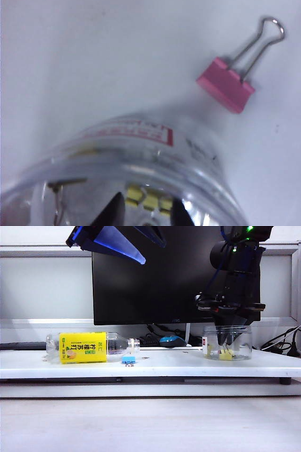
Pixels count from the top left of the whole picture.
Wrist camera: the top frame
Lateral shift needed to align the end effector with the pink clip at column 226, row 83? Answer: 3.4 centimetres right.
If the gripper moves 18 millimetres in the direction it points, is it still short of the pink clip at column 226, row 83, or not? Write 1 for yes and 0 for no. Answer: 1
